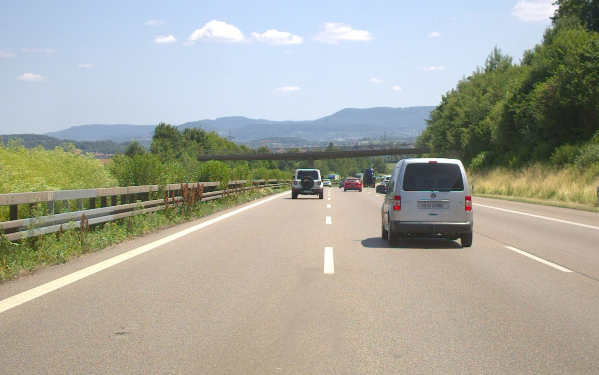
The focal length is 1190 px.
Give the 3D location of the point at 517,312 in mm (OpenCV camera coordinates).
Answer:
(2386, 1354, 13031)

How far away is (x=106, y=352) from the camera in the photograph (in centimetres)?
996

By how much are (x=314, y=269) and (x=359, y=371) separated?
30.3 feet

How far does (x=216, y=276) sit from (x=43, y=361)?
7606 millimetres

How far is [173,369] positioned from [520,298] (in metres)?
6.50

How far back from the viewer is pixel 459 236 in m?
23.2

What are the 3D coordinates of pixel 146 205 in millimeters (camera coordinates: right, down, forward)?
(-3769, 438, 29454)

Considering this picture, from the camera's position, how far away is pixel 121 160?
111ft

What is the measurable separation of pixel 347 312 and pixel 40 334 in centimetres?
345

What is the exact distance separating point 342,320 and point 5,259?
6.46 m

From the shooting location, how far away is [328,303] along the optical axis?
13.8m

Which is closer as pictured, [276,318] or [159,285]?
[276,318]

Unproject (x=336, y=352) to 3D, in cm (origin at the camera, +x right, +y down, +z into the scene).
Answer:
(31, 138, 1009)

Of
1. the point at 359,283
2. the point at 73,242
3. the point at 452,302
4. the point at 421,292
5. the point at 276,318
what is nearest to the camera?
the point at 276,318

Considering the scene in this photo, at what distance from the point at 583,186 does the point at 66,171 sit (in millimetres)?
45743

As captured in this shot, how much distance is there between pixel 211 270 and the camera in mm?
18015

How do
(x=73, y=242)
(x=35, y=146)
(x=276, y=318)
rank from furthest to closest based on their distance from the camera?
(x=35, y=146) > (x=73, y=242) > (x=276, y=318)

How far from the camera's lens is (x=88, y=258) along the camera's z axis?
20230 millimetres

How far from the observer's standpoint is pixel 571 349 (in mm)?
10284

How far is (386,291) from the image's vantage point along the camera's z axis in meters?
15.2

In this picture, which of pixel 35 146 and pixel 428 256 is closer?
pixel 428 256

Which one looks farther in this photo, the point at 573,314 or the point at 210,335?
the point at 573,314

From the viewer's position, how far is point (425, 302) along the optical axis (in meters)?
13.9
